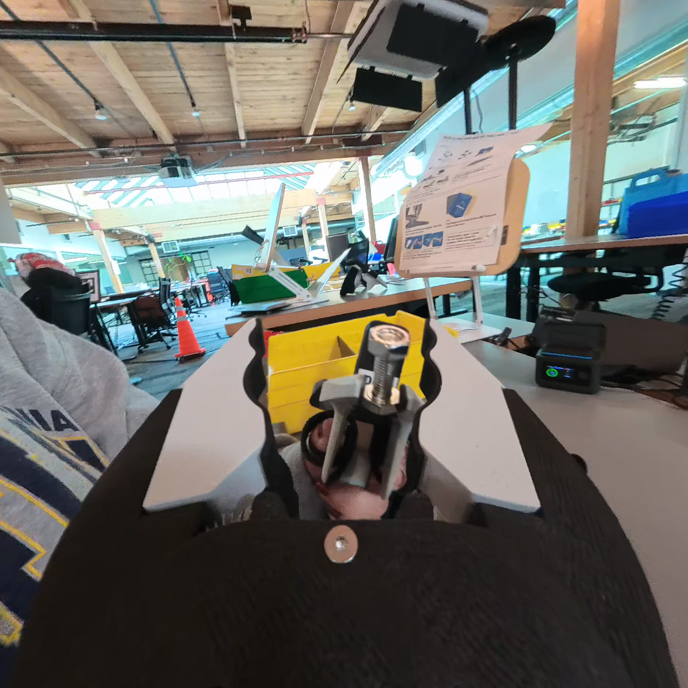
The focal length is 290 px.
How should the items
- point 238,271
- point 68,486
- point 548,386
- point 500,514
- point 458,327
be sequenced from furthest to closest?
1. point 238,271
2. point 458,327
3. point 548,386
4. point 68,486
5. point 500,514

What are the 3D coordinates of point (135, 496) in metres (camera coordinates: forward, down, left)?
(0.061, 0.032, 0.044)

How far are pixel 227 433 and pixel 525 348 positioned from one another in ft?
2.420

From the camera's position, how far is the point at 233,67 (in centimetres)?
339.0

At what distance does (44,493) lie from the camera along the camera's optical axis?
0.553 ft

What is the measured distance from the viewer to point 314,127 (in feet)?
16.184

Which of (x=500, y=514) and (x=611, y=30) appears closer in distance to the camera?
(x=500, y=514)

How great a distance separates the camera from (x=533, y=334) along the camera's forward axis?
65.7 centimetres

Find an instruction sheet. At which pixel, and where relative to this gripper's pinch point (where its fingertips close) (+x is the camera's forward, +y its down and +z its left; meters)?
(458, 201), offset (0.530, -0.325, -0.270)

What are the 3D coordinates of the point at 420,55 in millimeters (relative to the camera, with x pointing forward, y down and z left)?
(658, -657, -175)

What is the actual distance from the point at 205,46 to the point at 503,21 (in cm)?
338.0

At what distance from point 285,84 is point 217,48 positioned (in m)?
1.041

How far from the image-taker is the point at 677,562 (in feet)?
0.658

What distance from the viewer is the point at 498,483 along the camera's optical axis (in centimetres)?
6.4

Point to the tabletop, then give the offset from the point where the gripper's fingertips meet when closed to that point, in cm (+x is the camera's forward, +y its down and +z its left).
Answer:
(614,447), offset (15.5, 12.3, -28.9)

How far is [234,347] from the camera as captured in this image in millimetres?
109

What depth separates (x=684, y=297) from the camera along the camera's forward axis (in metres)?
2.698

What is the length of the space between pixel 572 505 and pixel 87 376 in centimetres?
37.4

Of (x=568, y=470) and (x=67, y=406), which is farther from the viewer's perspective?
(x=67, y=406)

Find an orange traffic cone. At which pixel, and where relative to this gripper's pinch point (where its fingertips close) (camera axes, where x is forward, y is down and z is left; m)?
[186,335], offset (3.311, -0.092, 1.890)
